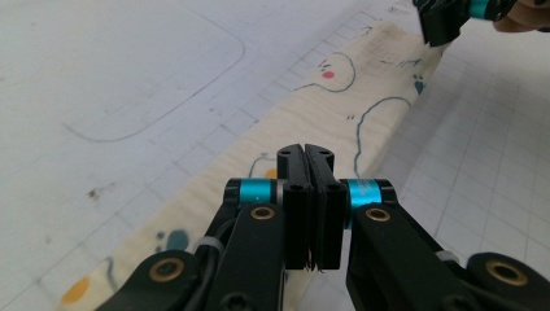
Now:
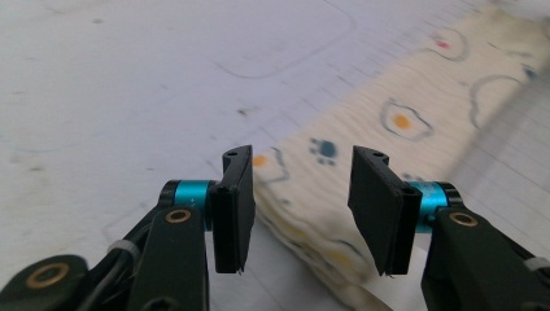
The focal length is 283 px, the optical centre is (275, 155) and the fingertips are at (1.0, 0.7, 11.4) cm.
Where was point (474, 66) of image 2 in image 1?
[362, 94]
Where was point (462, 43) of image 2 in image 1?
[350, 68]
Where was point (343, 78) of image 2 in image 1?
[225, 125]
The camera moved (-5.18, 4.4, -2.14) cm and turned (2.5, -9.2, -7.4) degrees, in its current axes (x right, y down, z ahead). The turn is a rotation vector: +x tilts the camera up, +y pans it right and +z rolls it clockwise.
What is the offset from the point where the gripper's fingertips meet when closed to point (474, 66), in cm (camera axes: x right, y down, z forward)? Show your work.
Match in image 1: (362, 94)
Lens distortion: small
Without the rotation = (362, 94) rotated by (-2.5, 9.2, 7.4) degrees = (421, 119)
Shift in x = 421 - 474 = -53 px
Pixels from centre = 421 - 275 = 146 px
Depth = (focal length · move right - pixels from centre · move ahead) / shift = (283 · (-5.18) - 146 · (-2.14)) / (-53) = (-1465.94 - (-312.44)) / (-53) = -1153.5 / (-53) = 21.8 cm
Right of the camera ≈ 15.5 cm
Down from the camera ≈ -7.0 cm
From the fingertips = (right, down, depth) - fingertips = (15.5, -7.0, 21.8) - (1.0, 0.7, 11.4) = (14.5, -7.7, 10.4) cm
If I closed now, would that point be between the fingertips? no
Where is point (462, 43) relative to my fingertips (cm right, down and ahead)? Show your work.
Match in image 1: (350, 68)
Lens distortion: small
Without the rotation = (350, 68) rotated by (-2.5, 9.2, 7.4) degrees = (411, 90)
Shift in x = 411 - 462 = -51 px
Pixels from centre = 411 - 275 = 136 px
Depth = (focal length · move right - pixels from centre · move ahead) / shift = (283 · (-5.18) - 136 · (-2.14)) / (-51) = (-1465.94 - (-291.04)) / (-51) = -1174.9 / (-51) = 23.0 cm
Right of the camera ≈ 15.4 cm
Down from the camera ≈ -9.3 cm
From the fingertips = (right, down, depth) - fingertips = (15.4, -9.3, 23.0) - (1.0, 0.7, 11.4) = (14.4, -10.0, 11.6) cm
If I closed now, would that point be between the fingertips? no
